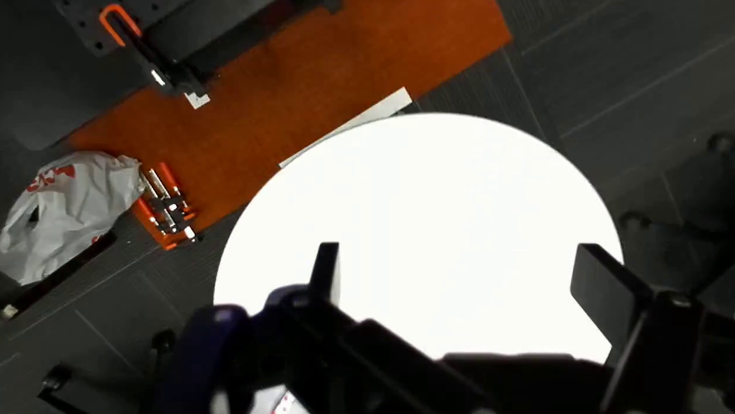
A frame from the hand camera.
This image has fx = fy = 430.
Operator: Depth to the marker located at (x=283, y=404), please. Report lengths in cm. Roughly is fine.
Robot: Approximately 65cm.
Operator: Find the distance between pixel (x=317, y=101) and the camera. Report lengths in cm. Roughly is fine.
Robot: Approximately 141cm.
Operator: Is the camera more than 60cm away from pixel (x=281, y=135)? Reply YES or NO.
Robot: YES.
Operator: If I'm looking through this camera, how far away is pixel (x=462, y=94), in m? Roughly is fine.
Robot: Approximately 1.51m.
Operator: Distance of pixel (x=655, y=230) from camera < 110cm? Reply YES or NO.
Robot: NO.
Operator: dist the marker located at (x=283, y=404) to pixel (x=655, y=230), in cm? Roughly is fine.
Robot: Approximately 177cm.
